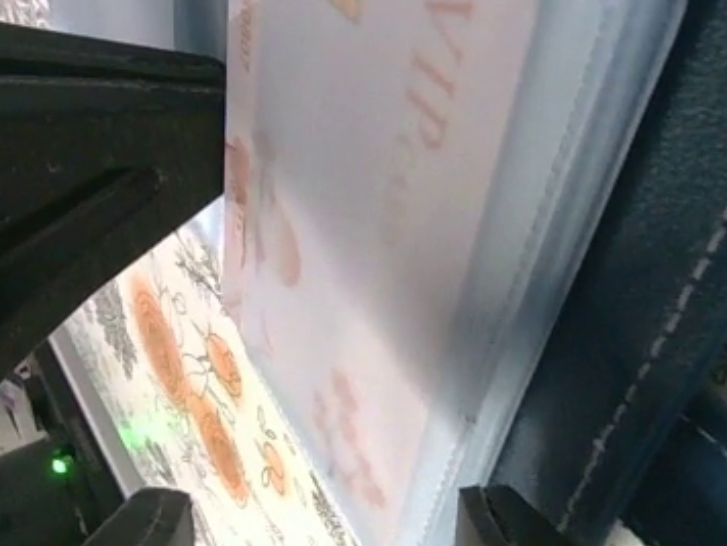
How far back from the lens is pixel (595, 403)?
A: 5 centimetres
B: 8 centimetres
B: 8 centimetres

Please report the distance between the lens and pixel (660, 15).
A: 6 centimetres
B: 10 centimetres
A: 6 centimetres

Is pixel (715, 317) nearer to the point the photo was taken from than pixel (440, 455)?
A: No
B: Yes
B: Yes

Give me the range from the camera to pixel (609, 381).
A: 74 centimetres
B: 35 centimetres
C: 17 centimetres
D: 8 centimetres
D: 8 centimetres

